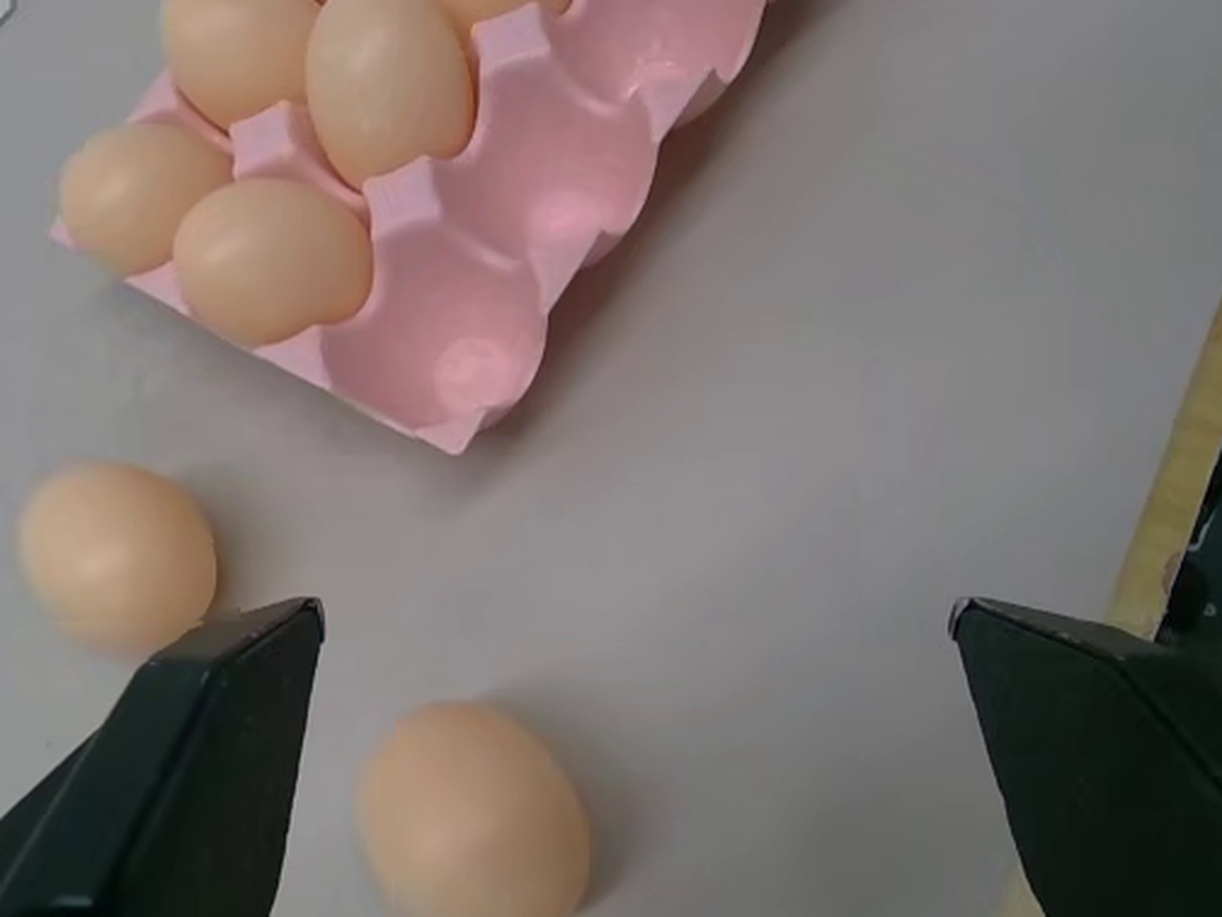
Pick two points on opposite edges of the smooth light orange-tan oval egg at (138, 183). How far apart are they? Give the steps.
Actual size ≈ 3.8 cm
Edges: (86, 251), (181, 128)
Size in pixels = √((181 - 86)² + (251 - 128)²) = 155 px
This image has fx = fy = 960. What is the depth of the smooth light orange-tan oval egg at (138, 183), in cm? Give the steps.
Depth = focal length × actual size / size in pixels = 960 × 3.8 / 155 = 23.5 cm
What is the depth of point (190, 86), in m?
0.24
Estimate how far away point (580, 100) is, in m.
0.22
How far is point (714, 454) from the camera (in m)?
0.21
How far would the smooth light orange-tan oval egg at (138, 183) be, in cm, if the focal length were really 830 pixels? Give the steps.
Depth = focal length × actual size / size in pixels = 830 × 3.8 / 155 = 20.3 cm
